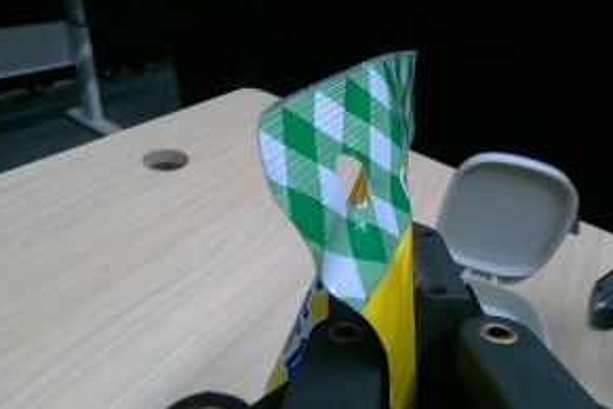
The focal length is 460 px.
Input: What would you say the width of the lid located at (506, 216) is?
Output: roughly 2.9 inches
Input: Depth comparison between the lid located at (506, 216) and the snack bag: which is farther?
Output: the lid
